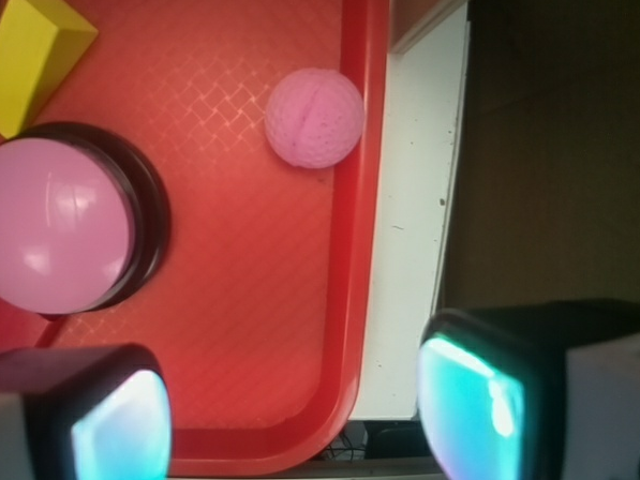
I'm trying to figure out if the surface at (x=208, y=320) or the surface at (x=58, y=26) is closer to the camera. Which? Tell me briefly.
The surface at (x=58, y=26) is closer.
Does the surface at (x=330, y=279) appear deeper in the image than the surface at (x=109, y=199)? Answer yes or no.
Yes
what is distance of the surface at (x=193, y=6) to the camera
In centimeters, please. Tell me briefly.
Maybe 15.2 centimeters.
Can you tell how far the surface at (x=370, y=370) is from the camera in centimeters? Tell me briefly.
Maybe 20.4 centimeters.
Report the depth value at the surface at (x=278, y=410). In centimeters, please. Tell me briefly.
Estimated at 19.7 centimeters.
